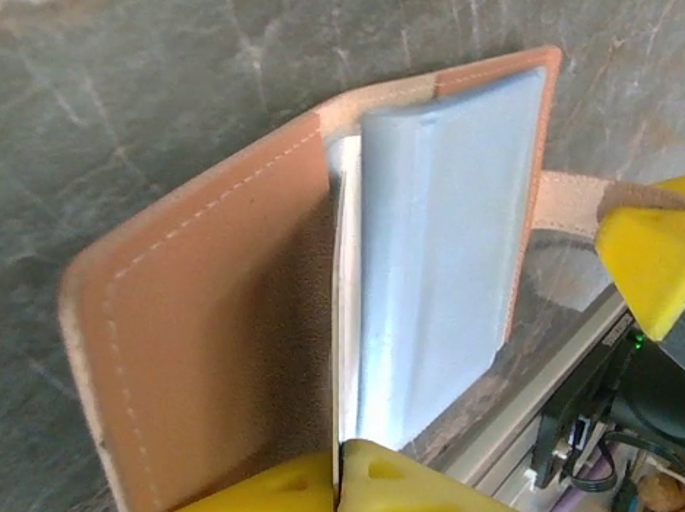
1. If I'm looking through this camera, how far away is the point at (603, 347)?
The depth is 14.2in.
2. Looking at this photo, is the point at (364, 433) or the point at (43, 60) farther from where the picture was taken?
The point at (364, 433) is the more distant one.
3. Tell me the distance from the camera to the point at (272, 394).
Depth: 4.1in.
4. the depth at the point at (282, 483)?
Looks like 3.0in.
